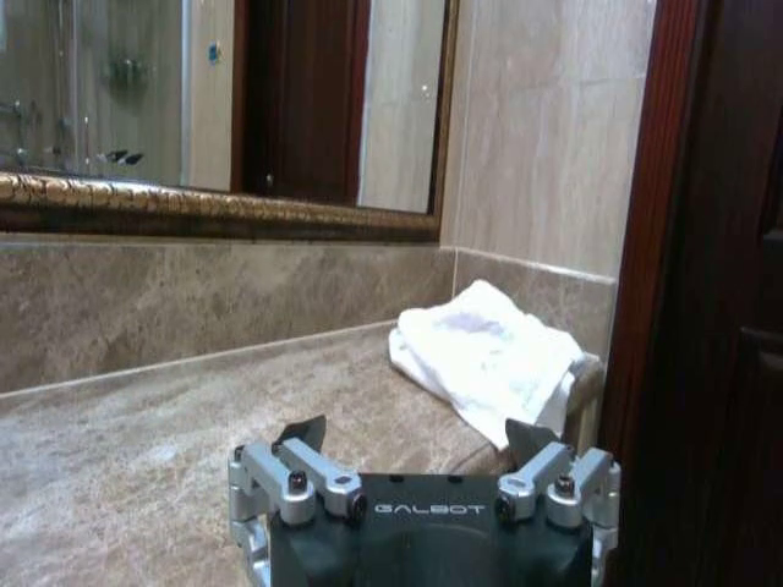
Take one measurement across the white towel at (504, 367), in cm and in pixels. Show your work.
True span ≈ 21.2 cm
Opposite edges: (429, 308), (565, 416)
Apparent span = √((565 − 429)² + (416 − 308)²) = 174 px
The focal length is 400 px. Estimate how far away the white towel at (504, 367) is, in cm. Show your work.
Distance from the camera = focal length × true span / apparent span = 400 × 21.2 / 174 = 48.7 cm
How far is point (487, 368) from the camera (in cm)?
47.8
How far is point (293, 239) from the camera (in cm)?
61.9
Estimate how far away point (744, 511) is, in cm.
71.9
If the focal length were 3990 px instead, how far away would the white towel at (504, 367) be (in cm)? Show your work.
Distance from the camera = focal length × true span / apparent span = 3990 × 21.2 / 174 = 486.1 cm
